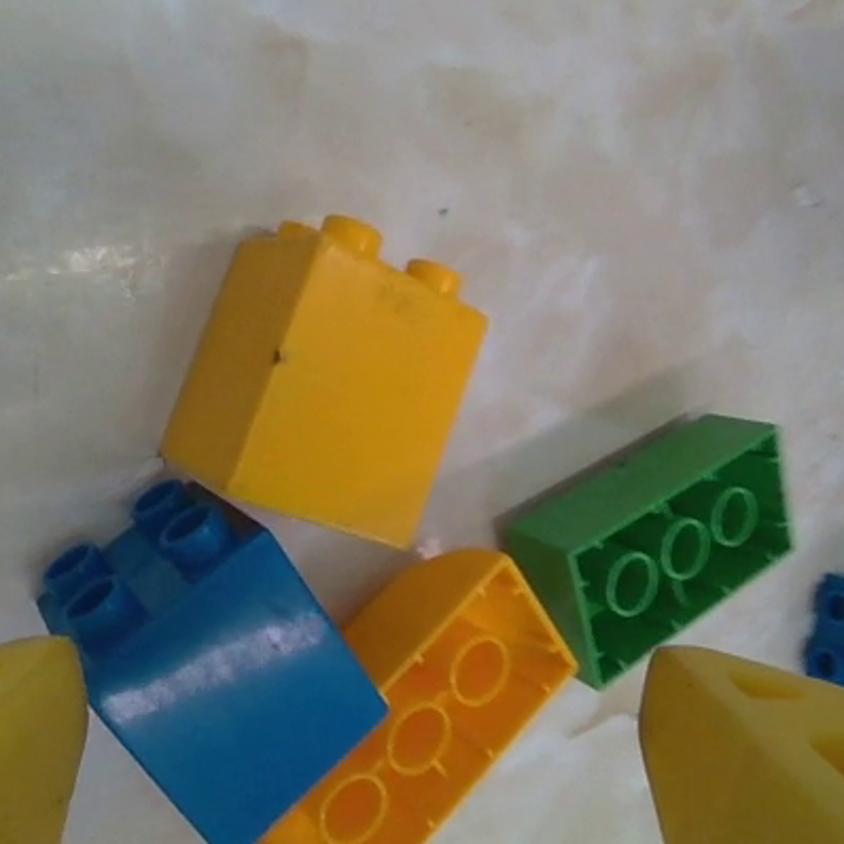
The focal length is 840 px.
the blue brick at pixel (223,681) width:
31 millimetres
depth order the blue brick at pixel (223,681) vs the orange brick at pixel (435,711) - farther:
the orange brick
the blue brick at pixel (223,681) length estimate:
47 millimetres
